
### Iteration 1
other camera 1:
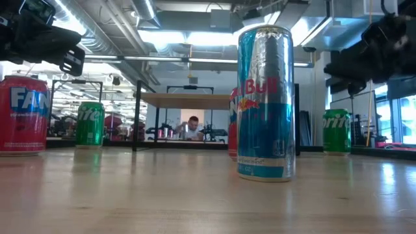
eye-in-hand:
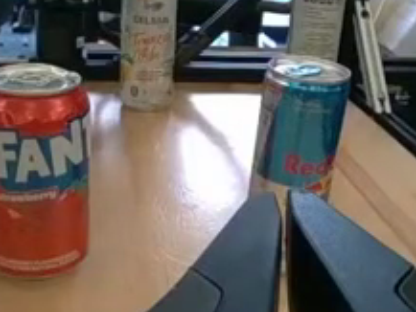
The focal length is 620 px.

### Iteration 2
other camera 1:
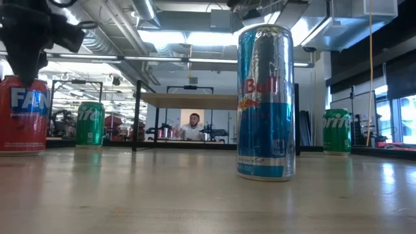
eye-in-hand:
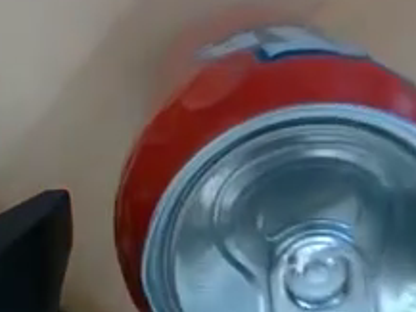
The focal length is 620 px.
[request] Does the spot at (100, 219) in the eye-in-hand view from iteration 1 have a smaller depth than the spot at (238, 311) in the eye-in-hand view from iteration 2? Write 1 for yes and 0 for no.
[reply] 0
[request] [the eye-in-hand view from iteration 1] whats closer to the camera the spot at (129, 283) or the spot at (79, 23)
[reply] the spot at (129, 283)
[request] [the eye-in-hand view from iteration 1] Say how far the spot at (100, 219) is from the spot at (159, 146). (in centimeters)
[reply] about 13.9 cm
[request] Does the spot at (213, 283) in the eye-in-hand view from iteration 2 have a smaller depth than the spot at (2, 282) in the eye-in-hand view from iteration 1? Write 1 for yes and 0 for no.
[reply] 1
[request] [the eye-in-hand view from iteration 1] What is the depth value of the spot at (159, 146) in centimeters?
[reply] about 58.3 cm
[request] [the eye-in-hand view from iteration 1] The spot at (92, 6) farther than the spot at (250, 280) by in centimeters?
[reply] about 65.0 cm
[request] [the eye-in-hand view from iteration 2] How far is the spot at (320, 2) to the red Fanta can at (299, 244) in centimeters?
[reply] about 11.8 cm
